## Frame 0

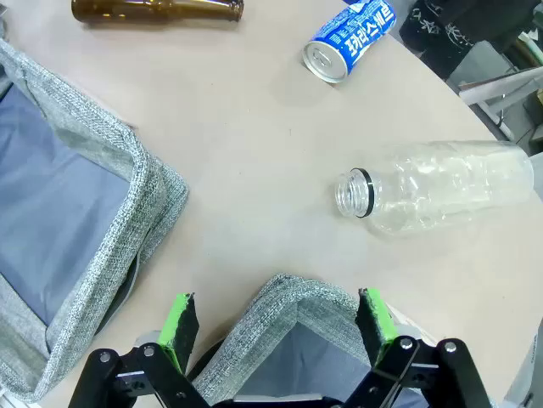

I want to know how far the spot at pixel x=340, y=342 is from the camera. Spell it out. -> twenty-five centimetres
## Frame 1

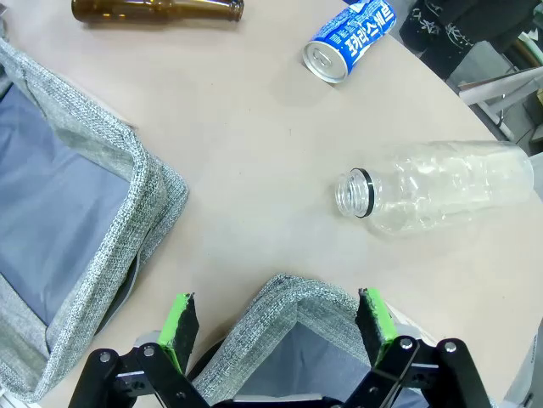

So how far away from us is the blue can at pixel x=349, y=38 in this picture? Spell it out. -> twenty-six centimetres
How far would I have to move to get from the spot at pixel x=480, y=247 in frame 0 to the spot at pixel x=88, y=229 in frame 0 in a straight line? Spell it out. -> forty-two centimetres
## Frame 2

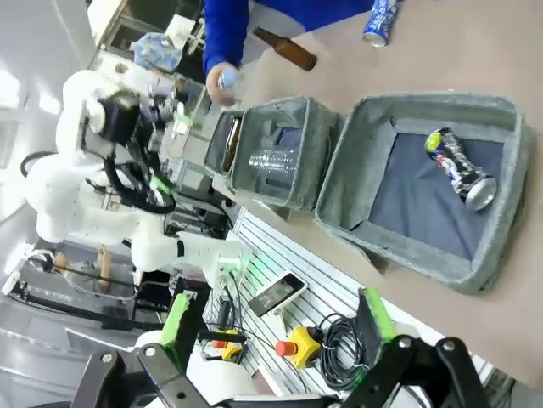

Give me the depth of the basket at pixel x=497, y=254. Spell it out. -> twenty-seven centimetres
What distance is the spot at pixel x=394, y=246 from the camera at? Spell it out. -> forty-three centimetres
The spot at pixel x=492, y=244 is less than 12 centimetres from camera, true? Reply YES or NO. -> NO
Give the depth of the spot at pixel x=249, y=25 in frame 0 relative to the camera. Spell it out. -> thirty centimetres
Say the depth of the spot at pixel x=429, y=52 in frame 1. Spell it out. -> one hundred one centimetres
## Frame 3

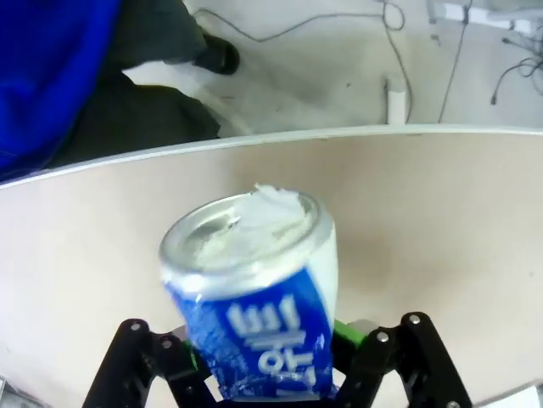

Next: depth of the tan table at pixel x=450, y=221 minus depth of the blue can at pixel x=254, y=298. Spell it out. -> six centimetres
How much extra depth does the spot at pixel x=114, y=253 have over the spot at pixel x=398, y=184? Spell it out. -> three centimetres
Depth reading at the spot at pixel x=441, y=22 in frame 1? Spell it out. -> eighty-four centimetres
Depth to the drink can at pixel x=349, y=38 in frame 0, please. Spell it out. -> twenty-six centimetres
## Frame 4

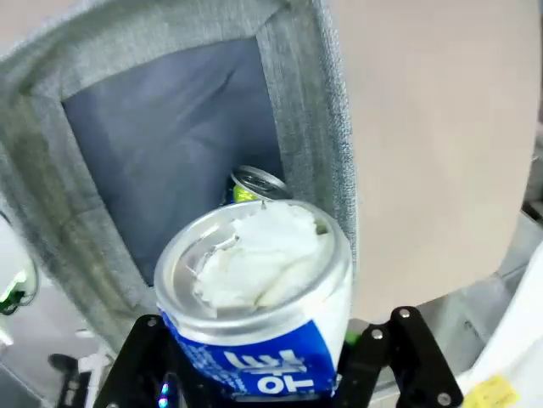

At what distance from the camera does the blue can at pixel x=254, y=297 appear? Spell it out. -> eight centimetres
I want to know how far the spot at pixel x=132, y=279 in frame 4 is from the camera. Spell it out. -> twenty-eight centimetres
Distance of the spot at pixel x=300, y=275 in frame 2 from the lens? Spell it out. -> eighty-two centimetres
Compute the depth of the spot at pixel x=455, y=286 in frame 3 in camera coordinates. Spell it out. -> sixteen centimetres
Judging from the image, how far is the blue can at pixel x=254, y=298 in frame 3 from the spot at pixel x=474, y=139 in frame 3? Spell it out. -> twelve centimetres
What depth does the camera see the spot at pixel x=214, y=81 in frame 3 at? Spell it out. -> eighty-two centimetres
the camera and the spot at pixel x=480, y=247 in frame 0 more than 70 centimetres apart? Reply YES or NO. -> NO
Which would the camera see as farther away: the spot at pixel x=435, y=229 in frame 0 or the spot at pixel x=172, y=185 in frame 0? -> the spot at pixel x=435, y=229 in frame 0
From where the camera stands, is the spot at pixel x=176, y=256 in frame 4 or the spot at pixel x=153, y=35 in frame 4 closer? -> the spot at pixel x=176, y=256 in frame 4
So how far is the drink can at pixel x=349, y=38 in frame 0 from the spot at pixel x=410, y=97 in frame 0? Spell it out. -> eleven centimetres
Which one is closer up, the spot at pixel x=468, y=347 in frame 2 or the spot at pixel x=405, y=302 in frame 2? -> the spot at pixel x=468, y=347 in frame 2
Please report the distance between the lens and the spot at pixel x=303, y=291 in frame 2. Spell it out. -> seventy-eight centimetres
